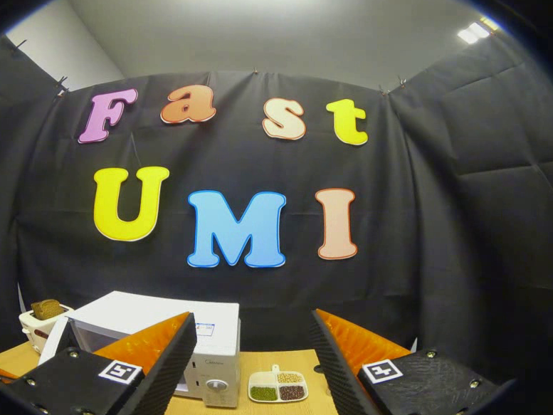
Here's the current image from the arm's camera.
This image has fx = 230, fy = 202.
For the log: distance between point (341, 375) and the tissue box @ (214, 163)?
I can't spot any tissue box.
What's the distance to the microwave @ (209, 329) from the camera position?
About 41.8 centimetres
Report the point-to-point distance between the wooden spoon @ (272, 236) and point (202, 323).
I don't see a wooden spoon.
